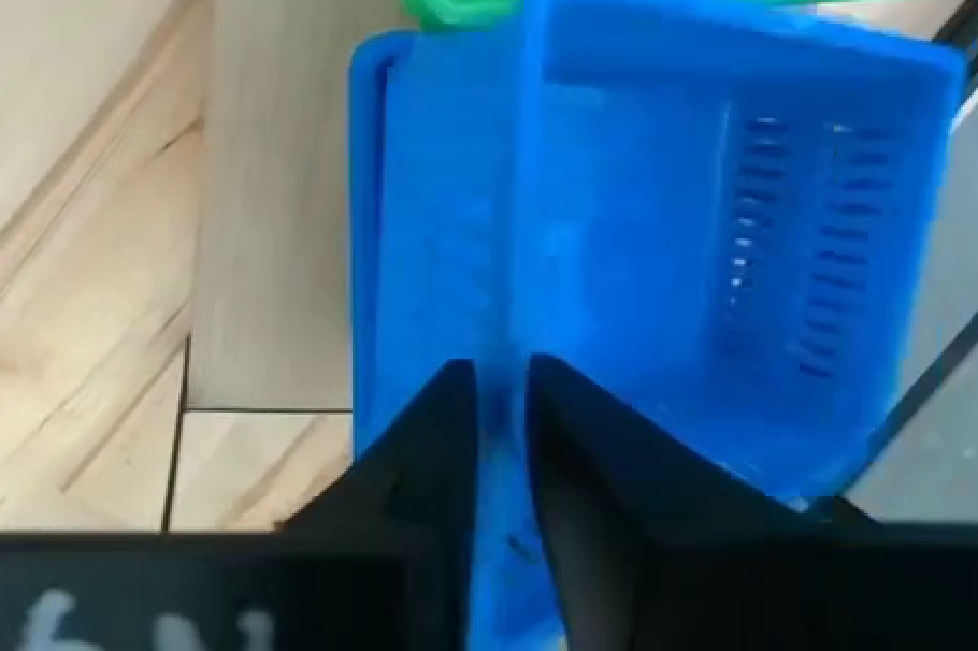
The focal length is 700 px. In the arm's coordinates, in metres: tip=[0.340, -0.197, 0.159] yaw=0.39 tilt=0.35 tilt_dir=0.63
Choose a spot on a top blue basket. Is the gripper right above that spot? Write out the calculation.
Top blue basket: pixel (744, 200)
Going straight down, the gripper lands at: (309, 200)
Offset right in the picture: about 0.132 m
Offset up in the picture: about 0.006 m
Picture right, in the arm's axes = (cos(yaw), sin(yaw)) = (cos(0.39), sin(0.39)) = (0.925, 0.380)
Picture up, in the arm's axes = (-sin(yaw), cos(yaw)) = (-0.380, 0.925)
Move = offset right * picture right + offset up * picture up = 0.132 * (0.925, 0.380) + 0.006 * (-0.380, 0.925) = (0.120, 0.056) m
Goal = tip + move = (0.340, -0.197) + (0.120, 0.056) = (0.460, -0.141) m
Length of the move = sqrt(0.120^2 + 0.056^2) = 0.132 m
Lined up (within 0.02 m)? 0.132 >= 0.02, so no
